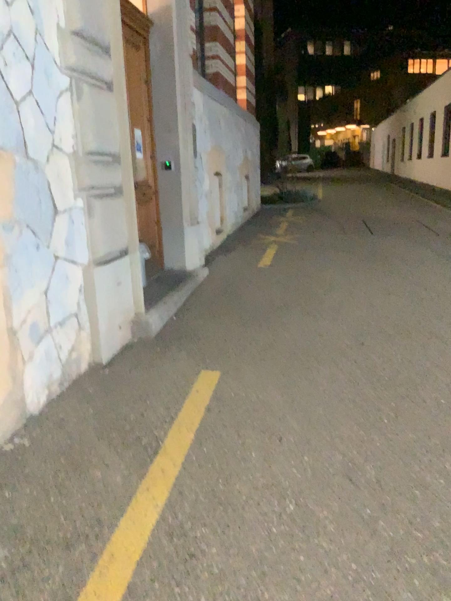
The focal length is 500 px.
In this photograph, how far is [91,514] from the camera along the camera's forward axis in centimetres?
214

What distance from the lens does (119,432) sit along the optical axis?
2777 mm

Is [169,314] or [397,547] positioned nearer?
[397,547]

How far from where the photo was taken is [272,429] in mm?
2801

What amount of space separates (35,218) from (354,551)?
7.91 feet

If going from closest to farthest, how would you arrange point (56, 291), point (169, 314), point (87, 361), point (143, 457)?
point (143, 457), point (56, 291), point (87, 361), point (169, 314)

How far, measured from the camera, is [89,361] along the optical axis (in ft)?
11.9

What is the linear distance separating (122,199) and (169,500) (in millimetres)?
2566

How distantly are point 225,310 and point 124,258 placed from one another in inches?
45.4

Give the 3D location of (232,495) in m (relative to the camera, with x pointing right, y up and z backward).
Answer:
(0.04, -0.91, -2.27)

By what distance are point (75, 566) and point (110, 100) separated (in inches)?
124

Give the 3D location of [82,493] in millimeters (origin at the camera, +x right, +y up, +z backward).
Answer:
(-648, -907, -2275)

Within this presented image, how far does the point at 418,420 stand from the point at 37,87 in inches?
118

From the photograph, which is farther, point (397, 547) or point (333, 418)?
point (333, 418)

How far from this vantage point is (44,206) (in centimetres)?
306

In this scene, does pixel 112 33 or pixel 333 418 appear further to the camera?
pixel 112 33

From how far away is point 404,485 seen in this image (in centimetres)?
231

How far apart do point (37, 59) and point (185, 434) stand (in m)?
2.39

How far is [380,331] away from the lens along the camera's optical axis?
4.26 metres

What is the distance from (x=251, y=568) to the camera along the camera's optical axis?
1864 mm

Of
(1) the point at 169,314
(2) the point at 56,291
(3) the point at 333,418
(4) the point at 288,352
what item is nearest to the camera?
(3) the point at 333,418

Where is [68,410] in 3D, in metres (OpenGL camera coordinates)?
(-0.94, -0.70, -3.00)

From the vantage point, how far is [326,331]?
14.0 ft
